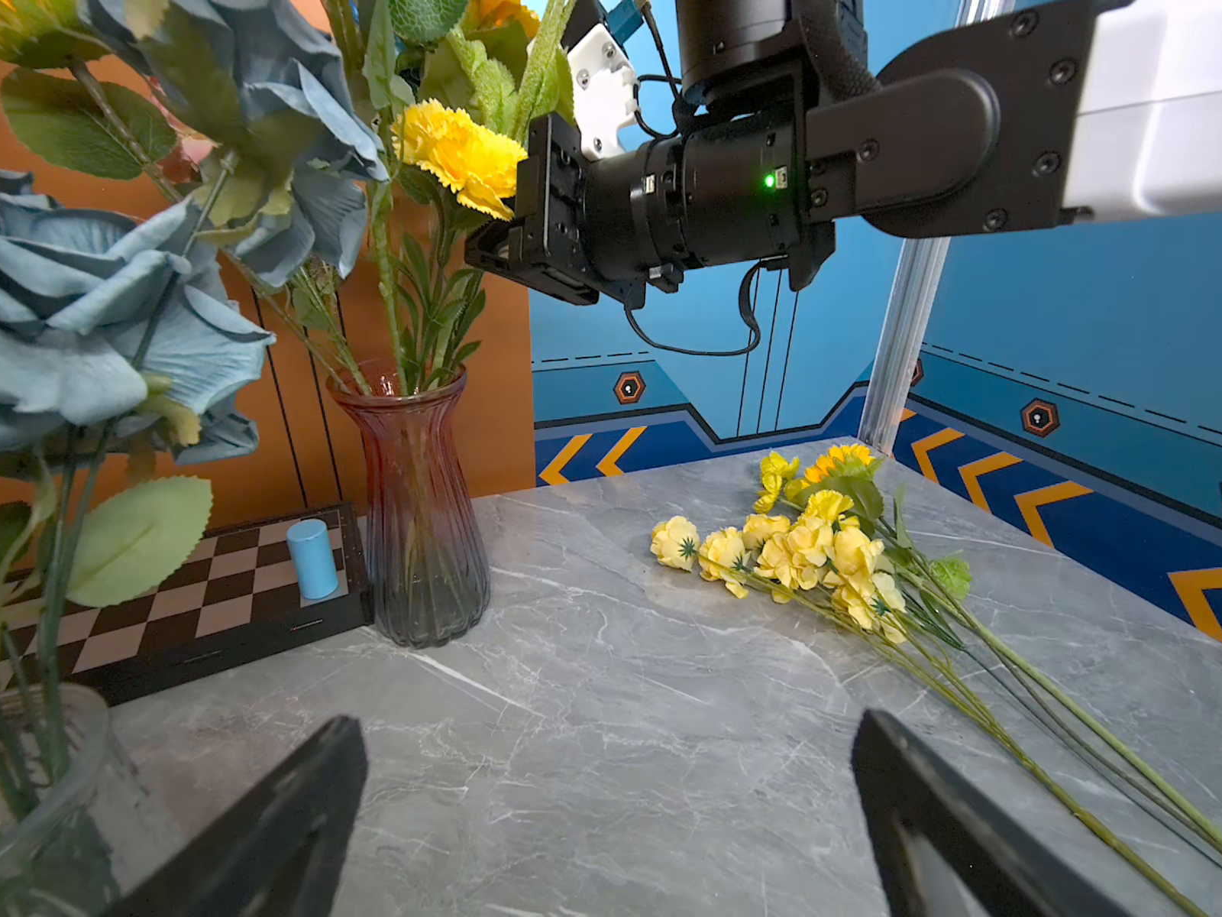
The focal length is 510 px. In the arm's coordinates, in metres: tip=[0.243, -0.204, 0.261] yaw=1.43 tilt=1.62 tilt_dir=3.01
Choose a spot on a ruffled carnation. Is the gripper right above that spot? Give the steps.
Ruffled carnation: pixel (462, 153)
Where the gripper would land: below the picture
Offset right in the picture ≈ -0.080 m
Offset up in the picture ≈ 0.215 m
Picture right, in the arm's axes = (cos(yaw), sin(yaw)) = (cos(1.43), sin(1.43)) = (0.140, 0.990)
Picture up, in the arm's axes = (-sin(yaw), cos(yaw)) = (-0.990, 0.140)
Move = offset right × picture right + offset up × picture up = -0.080 × (0.140, 0.990) + 0.215 × (-0.990, 0.140) = (-0.224, -0.049) m
New position = tip + move = (0.243, -0.204) + (-0.224, -0.049) = (0.019, -0.253) m
Distance to move = √((-0.224)² + (-0.049)²) = 0.229 m
Lined up (within 0.02 m)? 0.229 ≥ 0.02, so no
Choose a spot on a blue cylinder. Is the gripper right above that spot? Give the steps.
Blue cylinder: pixel (313, 558)
Where the gripper would land: below the picture
Offset right in the picture ≈ -0.235 m
Offset up in the picture ≈ 0.284 m
Picture right, in the arm's axes = (cos(yaw), sin(yaw)) = (cos(1.43), sin(1.43)) = (0.140, 0.990)
Picture up, in the arm's axes = (-sin(yaw), cos(yaw)) = (-0.990, 0.140)
Move = offset right × picture right + offset up × picture up = -0.235 × (0.140, 0.990) + 0.284 × (-0.990, 0.140) = (-0.314, -0.193) m
New position = tip + move = (0.243, -0.204) + (-0.314, -0.193) = (-0.071, -0.397) m
Distance to move = √((-0.314)² + (-0.193)²) = 0.369 m
Lined up (within 0.02 m)? 0.369 ≥ 0.02, so no
